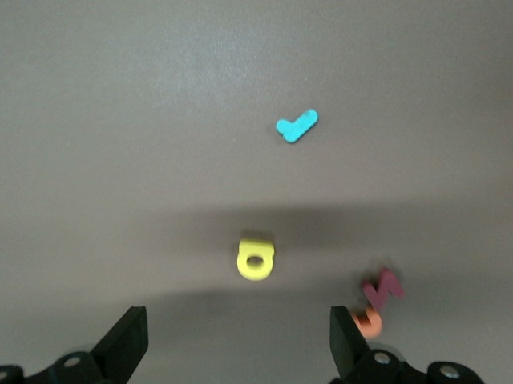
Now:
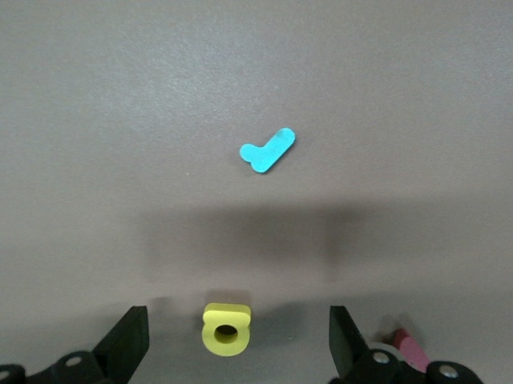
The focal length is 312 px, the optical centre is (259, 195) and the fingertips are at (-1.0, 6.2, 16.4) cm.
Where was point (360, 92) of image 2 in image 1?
[368, 87]
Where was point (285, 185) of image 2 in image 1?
[308, 153]
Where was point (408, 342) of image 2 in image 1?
[388, 275]
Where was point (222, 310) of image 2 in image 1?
[253, 243]
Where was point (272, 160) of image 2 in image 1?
[299, 133]
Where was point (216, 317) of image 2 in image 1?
[248, 248]
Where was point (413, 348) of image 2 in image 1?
[392, 280]
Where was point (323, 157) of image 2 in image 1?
[337, 133]
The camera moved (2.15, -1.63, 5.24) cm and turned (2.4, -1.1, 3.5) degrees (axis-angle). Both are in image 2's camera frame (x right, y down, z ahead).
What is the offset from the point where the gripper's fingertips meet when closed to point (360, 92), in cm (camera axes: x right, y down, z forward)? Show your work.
Match in image 1: (368, 87)
Lens distortion: small
Corrected for the turn = (368, 87) rotated by (-2.4, 1.1, -3.5) degrees = (367, 94)
Disparity in x = 367 - 360 = 7 px, too small to triangulate
Depth by eye ~ 15.0 cm
Right of the camera = (x - centre x) * depth / focal length = (360 - 259) * 15.0 / 312 = 4.9 cm
Down from the camera = (y - centre y) * depth / focal length = (92 - 195) * 15.0 / 312 = -5.0 cm
Offset = (right, down, depth) - fingertips = (4.9, -5.0, 15.0) - (-1.0, 6.2, 16.4) = (5.9, -11.2, -1.4) cm
Between the fingers? no
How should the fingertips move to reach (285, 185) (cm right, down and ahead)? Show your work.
Match in image 1: (308, 153)
Lens distortion: small
Corrected for the turn = (308, 153) rotated by (-2.4, 1.1, -3.5) degrees = (312, 163)
Disparity in x = 312 - 285 = 27 px
Pixels from centre = 312 - 259 = 53 px
Depth = (focal length * move right - pixels from centre * move ahead) / disparity = (312 * 2.15 - 53 * 5.24) / 27 = (670.8 - 277.72) / 27 = 393.08 / 27 = 14.6 cm
Right of the camera = (x - centre x) * depth / focal length = (285 - 259) * 14.6 / 312 = 1.2 cm
Down from the camera = (y - centre y) * depth / focal length = (185 - 195) * 14.6 / 312 = -0.5 cm
Offset = (right, down, depth) - fingertips = (1.2, -0.5, 14.6) - (-1.0, 6.2, 16.4) = (2.2, -6.7, -1.8) cm
Between the fingers? no
